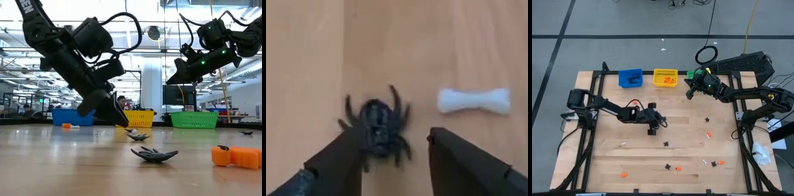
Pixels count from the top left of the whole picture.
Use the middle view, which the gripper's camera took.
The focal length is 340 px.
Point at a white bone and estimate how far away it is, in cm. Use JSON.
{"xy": [475, 101], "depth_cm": 12.0}
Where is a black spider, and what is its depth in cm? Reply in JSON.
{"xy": [377, 126], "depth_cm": 12.5}
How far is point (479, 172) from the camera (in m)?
0.072
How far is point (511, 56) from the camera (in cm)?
12.4
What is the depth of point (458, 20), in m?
0.136
